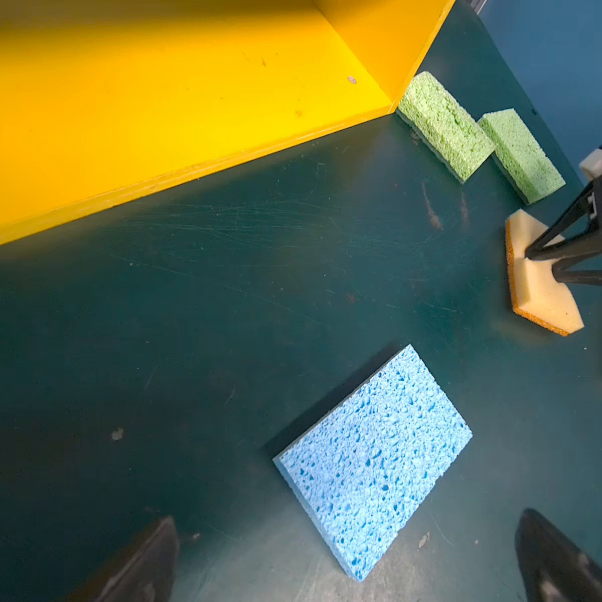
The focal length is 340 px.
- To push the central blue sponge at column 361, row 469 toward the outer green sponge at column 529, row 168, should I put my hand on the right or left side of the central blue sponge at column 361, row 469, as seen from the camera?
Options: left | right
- left
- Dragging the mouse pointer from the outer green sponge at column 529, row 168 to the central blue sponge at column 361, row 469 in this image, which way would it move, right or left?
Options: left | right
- left
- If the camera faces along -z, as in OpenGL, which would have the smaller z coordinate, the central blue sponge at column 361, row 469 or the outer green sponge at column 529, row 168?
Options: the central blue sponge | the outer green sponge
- the outer green sponge
